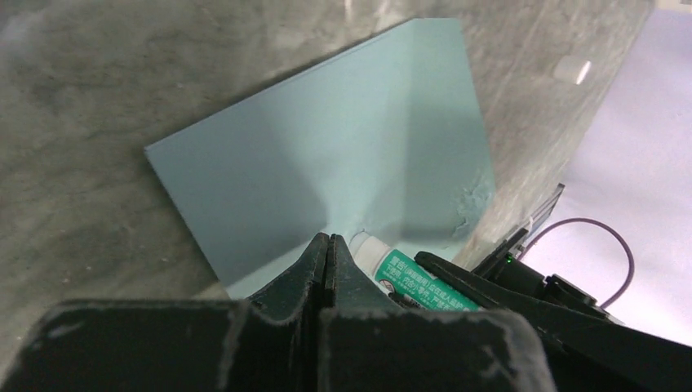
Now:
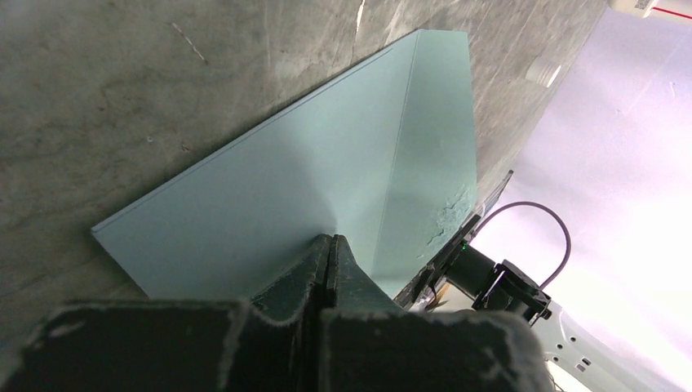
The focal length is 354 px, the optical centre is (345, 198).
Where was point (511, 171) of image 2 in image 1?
[561, 185]
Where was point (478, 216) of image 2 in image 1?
[525, 230]
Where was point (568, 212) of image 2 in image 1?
[630, 228]
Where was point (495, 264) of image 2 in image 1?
[545, 277]
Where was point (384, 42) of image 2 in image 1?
[377, 26]
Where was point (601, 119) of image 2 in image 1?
[660, 125]
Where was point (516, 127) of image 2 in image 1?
[555, 133]
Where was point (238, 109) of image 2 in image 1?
[248, 71]
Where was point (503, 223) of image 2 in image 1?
[556, 241]
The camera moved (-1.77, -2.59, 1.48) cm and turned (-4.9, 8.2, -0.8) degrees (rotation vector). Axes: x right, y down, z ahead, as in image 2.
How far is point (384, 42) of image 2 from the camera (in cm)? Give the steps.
Same point in image 1: (377, 26)
Lens distortion: small
With the camera's turn undone = (377, 26) rotated by (4.9, -8.2, 0.8) degrees = (329, -12)
Shift in x = 329 - 384 = -55 px
Pixels from centre = 329 - 345 = -16 px
Depth = (focal length * move right - pixels from centre * move ahead) / shift = (354 * (-1.77) - (-16) * 1.48) / (-55) = (-626.58 - (-23.68)) / (-55) = -602.9 / (-55) = 11.0 cm
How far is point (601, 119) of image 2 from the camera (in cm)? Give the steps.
Same point in image 1: (660, 125)
Lens distortion: small
With the camera's turn undone = (660, 125) rotated by (4.9, -8.2, 0.8) degrees = (585, 106)
Shift in x = 585 - 601 = -16 px
Pixels from centre = 585 - 345 = 240 px
Depth = (focal length * move right - pixels from centre * move ahead) / shift = (354 * (-1.77) - 240 * 1.48) / (-16) = (-626.58 - 355.2) / (-16) = -981.78 / (-16) = 61.4 cm
